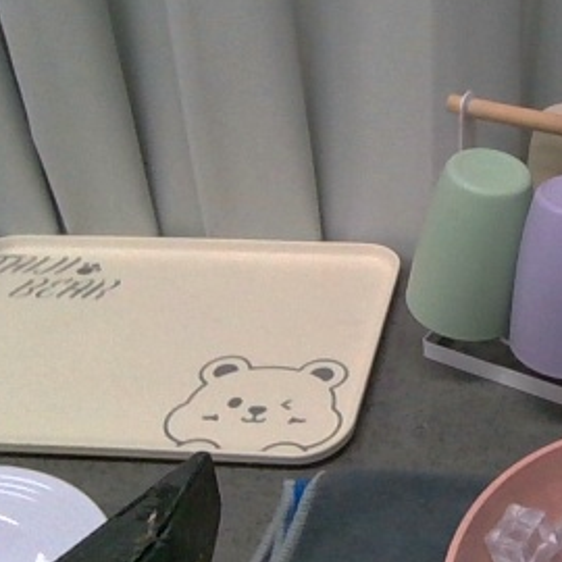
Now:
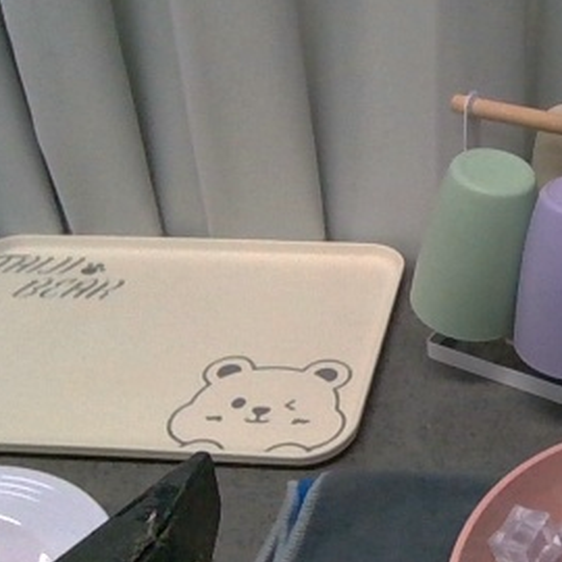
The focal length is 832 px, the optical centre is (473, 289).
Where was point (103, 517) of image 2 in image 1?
[101, 517]
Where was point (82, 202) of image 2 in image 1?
[78, 203]
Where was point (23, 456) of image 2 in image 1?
[20, 456]
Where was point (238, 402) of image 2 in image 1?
[234, 402]
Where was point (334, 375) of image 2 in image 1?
[330, 375]
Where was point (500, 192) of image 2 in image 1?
[496, 192]
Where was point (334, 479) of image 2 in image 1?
[330, 478]
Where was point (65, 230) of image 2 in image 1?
[61, 230]
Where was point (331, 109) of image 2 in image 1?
[328, 109]
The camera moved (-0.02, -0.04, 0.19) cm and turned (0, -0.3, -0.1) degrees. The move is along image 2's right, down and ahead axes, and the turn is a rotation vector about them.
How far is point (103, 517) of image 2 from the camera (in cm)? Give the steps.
Match in image 1: (101, 517)
Lens distortion: small
With the camera's turn undone = (101, 517) rotated by (0, 0.3, 0.1) degrees = (106, 516)
Disparity in x = 106 - 103 = 3 px, too small to triangulate
Estimated depth ≈ 43.3 cm
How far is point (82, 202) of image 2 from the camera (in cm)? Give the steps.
Match in image 1: (78, 203)
Lens distortion: small
With the camera's turn undone = (78, 203) rotated by (0, 0.3, 0.1) degrees = (83, 203)
Disparity in x = 83 - 82 = 1 px, too small to triangulate
Estimated depth ≈ 71.9 cm
